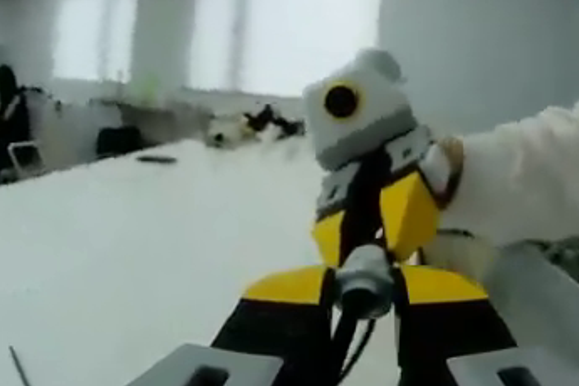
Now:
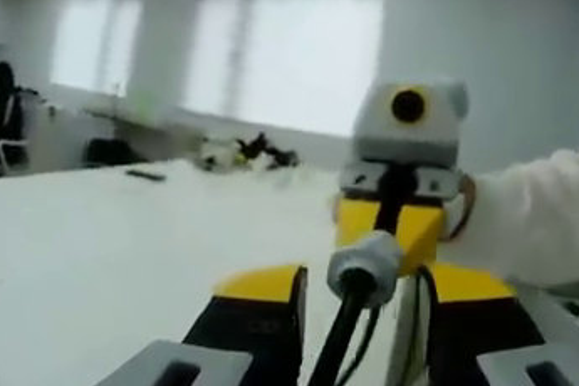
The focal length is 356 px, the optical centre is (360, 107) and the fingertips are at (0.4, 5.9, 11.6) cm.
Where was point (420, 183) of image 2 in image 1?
[393, 158]
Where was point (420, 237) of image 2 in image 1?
[406, 212]
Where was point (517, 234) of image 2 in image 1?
[511, 194]
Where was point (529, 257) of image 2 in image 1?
[527, 217]
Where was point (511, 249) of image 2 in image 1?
[506, 209]
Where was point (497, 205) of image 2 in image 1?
[487, 166]
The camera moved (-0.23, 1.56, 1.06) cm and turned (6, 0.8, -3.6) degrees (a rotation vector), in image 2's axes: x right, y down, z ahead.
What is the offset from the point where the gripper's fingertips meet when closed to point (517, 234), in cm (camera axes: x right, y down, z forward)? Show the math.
In image 1: (511, 194)
Lens distortion: too large to triangulate
Estimated depth ≈ 30.3 cm
Right of the camera ≈ 15.1 cm
Down from the camera ≈ 12.2 cm
Offset = (right, down, depth) - fingertips = (15.1, 12.2, 30.3) - (0.4, 5.9, 11.6) = (14.7, 6.3, 18.7) cm
If I closed now, would that point be between the fingertips? no
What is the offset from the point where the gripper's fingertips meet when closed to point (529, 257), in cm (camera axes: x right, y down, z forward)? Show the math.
In image 1: (527, 217)
Lens distortion: too large to triangulate
Estimated depth ≈ 30.3 cm
Right of the camera ≈ 16.9 cm
Down from the camera ≈ 15.0 cm
Offset = (right, down, depth) - fingertips = (16.9, 15.0, 30.3) - (0.4, 5.9, 11.6) = (16.5, 9.1, 18.7) cm
If I closed now, would that point be between the fingertips? no
